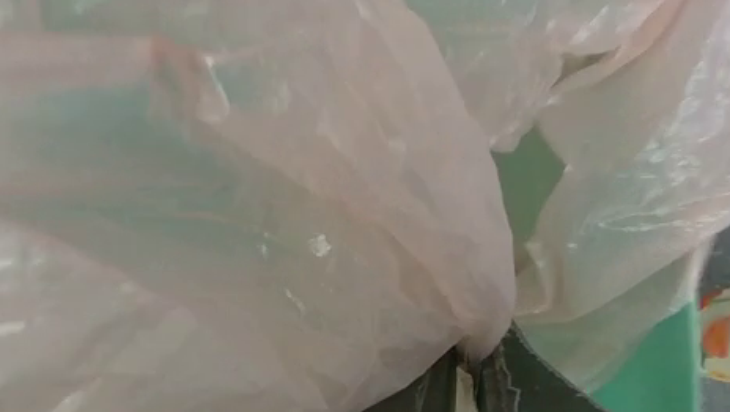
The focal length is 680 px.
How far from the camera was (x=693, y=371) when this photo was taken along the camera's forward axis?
0.14 meters

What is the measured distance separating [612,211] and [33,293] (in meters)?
0.14

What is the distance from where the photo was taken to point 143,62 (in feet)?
0.58

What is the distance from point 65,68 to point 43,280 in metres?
0.05

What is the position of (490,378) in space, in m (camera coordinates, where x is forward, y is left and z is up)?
(0.095, -0.018, -0.025)

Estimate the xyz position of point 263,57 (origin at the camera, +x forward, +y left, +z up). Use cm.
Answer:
(17.1, 2.3, 3.6)

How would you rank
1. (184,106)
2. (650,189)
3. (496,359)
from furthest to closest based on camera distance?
(184,106) > (650,189) > (496,359)

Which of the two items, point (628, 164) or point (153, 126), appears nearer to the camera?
point (628, 164)

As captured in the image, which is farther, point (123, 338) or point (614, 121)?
point (123, 338)

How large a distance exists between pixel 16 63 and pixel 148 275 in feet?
0.20

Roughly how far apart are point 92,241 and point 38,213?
0.051 ft

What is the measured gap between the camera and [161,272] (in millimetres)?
177

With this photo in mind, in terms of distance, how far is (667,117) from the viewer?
13.7 centimetres

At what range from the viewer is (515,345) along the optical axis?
0.352 ft

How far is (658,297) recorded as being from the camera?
14.8cm

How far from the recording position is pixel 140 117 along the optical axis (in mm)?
178

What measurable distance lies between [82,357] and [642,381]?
137 mm

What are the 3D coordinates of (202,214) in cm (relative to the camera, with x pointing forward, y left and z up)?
(17.5, 3.9, -0.2)

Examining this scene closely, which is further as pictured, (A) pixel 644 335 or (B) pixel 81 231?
(B) pixel 81 231

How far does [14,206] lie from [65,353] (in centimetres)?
3.9

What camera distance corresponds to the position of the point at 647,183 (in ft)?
0.47

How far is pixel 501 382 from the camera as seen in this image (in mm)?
92

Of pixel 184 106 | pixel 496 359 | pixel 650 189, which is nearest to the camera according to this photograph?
pixel 496 359
